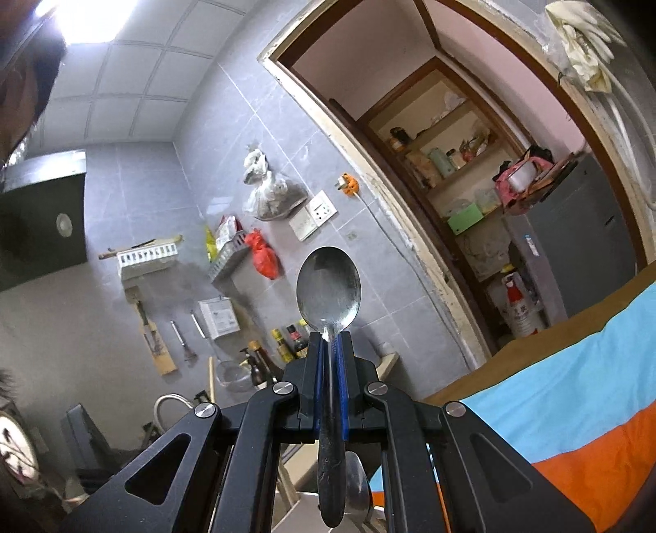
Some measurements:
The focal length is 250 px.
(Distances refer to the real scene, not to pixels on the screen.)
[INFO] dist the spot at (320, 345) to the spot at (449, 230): 69 inches.
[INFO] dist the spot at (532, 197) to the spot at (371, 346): 37 inches.
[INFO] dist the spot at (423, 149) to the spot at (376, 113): 19 inches.
